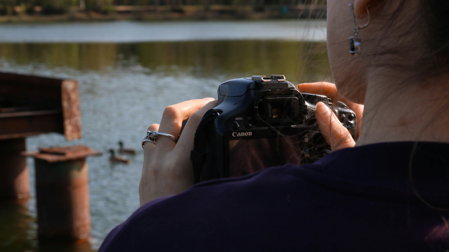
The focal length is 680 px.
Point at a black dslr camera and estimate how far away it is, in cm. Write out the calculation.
Location: (260, 127)
Endpoints: (191, 150), (346, 106)
Apparent size = √((346 - 191)² + (150 - 106)²) = 161 px
Physical size ≈ 14.1 cm
Depth = focal length · physical size / apparent size = 680 · 14.1 / 161 = 59.6 cm
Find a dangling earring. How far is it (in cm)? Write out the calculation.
Location: (356, 28)
Endpoints: (352, 4), (354, 54)
Apparent size = √((354 - 352)² + (54 - 4)²) = 50 px
Physical size ≈ 3.3 cm
Depth = focal length · physical size / apparent size = 680 · 3.3 / 50 = 44.9 cm
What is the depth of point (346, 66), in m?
0.464
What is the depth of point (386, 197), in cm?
41.4
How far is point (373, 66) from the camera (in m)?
0.443
